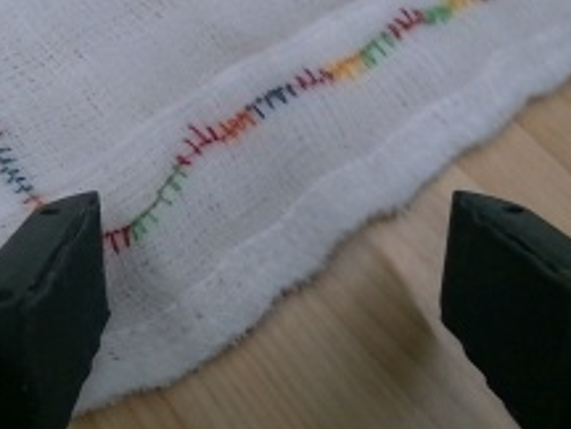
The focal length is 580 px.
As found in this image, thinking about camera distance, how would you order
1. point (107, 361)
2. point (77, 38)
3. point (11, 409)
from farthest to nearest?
1. point (77, 38)
2. point (107, 361)
3. point (11, 409)

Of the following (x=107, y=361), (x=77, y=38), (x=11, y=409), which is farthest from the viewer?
(x=77, y=38)

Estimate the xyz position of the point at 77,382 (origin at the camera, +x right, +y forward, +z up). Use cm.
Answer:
(-2.8, 7.6, -2.3)

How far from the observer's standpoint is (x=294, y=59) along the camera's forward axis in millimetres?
130

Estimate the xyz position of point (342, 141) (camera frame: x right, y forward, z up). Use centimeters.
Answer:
(1.2, 12.5, 1.6)

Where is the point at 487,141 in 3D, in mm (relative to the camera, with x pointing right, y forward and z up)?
(44, 131, 16)

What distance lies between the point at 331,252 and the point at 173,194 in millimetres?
34

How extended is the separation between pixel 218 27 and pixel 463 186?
0.065m

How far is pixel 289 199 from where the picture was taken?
11.9cm

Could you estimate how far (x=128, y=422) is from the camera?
0.100 metres

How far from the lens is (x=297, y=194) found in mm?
119

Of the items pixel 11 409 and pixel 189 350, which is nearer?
pixel 11 409

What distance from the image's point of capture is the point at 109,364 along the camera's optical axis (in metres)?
0.102

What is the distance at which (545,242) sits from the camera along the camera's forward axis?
0.259 feet

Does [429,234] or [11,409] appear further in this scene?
[429,234]

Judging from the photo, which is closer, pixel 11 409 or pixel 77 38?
pixel 11 409

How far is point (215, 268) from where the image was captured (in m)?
0.111

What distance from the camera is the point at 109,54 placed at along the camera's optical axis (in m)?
0.122

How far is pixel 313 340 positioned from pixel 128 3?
85mm

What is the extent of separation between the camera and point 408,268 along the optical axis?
0.118 meters

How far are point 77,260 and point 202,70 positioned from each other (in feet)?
0.205

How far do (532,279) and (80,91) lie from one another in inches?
3.65

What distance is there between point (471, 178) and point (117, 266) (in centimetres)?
7.6
